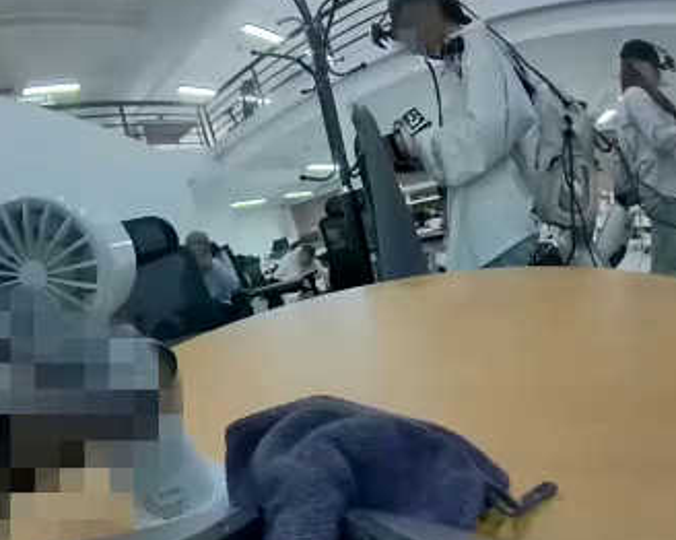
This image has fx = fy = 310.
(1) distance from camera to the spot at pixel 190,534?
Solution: 57 millimeters.
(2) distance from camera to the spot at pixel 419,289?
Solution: 522 millimeters.
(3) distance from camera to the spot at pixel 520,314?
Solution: 305 millimeters.
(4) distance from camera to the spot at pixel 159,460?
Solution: 108 millimeters.
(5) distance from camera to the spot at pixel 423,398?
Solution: 195 millimeters.
